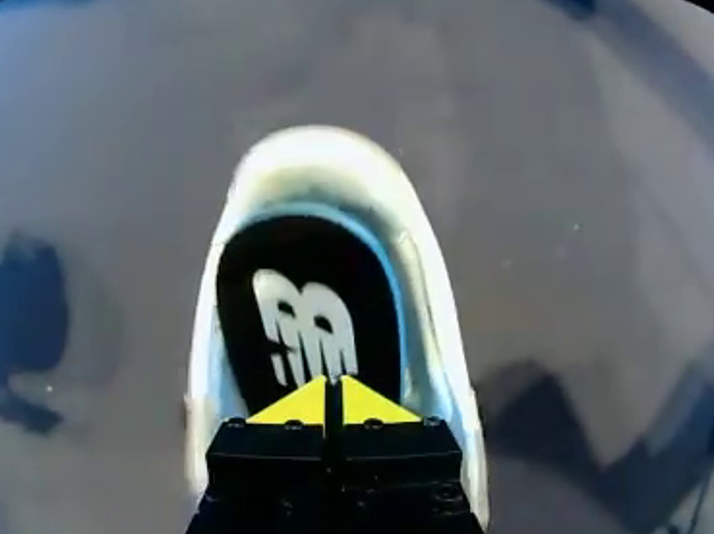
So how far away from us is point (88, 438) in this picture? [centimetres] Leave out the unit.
19.2
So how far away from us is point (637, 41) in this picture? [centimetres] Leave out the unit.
25.8
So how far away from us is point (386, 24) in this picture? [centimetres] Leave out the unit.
25.1
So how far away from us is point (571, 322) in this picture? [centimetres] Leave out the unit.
21.1
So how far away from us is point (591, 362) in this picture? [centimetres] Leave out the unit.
20.7
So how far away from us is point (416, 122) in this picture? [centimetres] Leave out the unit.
23.5
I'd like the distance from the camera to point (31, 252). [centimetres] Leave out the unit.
21.4
